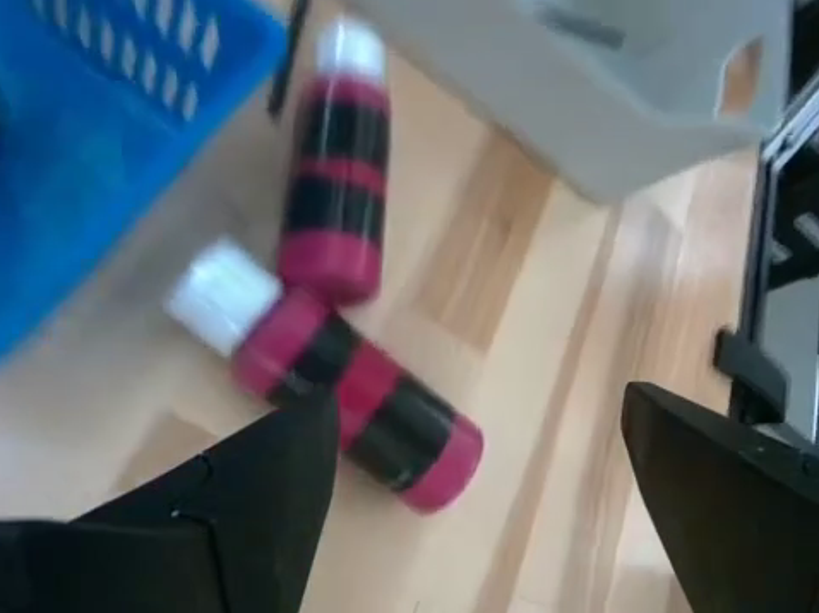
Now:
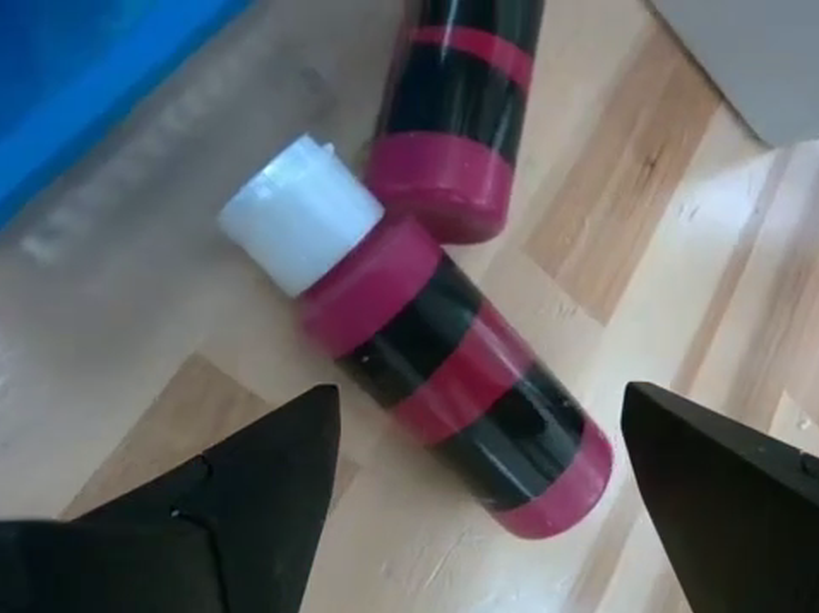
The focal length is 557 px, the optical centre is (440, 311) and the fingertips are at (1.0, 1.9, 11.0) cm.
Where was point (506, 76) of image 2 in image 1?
[362, 186]
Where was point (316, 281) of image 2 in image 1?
[240, 341]
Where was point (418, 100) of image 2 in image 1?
[305, 207]
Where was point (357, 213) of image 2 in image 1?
[266, 291]
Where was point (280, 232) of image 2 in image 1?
[211, 310]
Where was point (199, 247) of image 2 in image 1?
[153, 329]
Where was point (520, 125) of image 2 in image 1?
[382, 218]
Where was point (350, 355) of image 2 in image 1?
[270, 393]
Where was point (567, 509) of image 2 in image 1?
[450, 487]
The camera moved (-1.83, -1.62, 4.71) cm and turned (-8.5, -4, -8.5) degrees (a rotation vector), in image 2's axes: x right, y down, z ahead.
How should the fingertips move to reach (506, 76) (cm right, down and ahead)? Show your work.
Match in image 1: (362, 186)
Lens distortion: small
With the camera's turn undone = (362, 186) rotated by (8.5, 4, 8.5) degrees = (425, 89)
Shift in x = 425 - 506 = -81 px
Pixels from centre = 425 - 440 = -15 px
Depth = (focal length * move right - pixels from centre * move ahead) / shift = (557 * (-1.83) - (-15) * 4.71) / (-81) = (-1019.31 - (-70.65)) / (-81) = -948.66 / (-81) = 11.7 cm
Right of the camera = (x - centre x) * depth / focal length = (506 - 440) * 11.7 / 557 = 1.4 cm
Down from the camera = (y - centre y) * depth / focal length = (76 - 311) * 11.7 / 557 = -4.9 cm
From the fingertips = (right, down, depth) - fingertips = (1.4, -4.9, 11.7) - (1.0, 1.9, 11.0) = (0.4, -6.8, 0.7) cm
Between the fingers? no
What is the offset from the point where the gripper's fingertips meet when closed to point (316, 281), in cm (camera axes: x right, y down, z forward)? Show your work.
Match in image 1: (240, 341)
Lens distortion: small
With the camera's turn undone = (240, 341) rotated by (8.5, 4, 8.5) degrees = (286, 232)
Shift in y = 232 - 281 = -49 px
Pixels from centre = 232 - 311 = -79 px
Depth = (focal length * move down - pixels from centre * move ahead) / shift = (557 * (-1.62) - (-79) * 4.71) / (-49) = (-902.34 - (-372.09)) / (-49) = -530.25 / (-49) = 10.8 cm
Right of the camera = (x - centre x) * depth / focal length = (316 - 440) * 10.8 / 557 = -2.4 cm
Down from the camera = (y - centre y) * depth / focal length = (281 - 311) * 10.8 / 557 = -0.6 cm
From the fingertips = (right, down, depth) - fingertips = (-2.4, -0.6, 10.8) - (1.0, 1.9, 11.0) = (-3.4, -2.5, -0.2) cm
Between the fingers? no
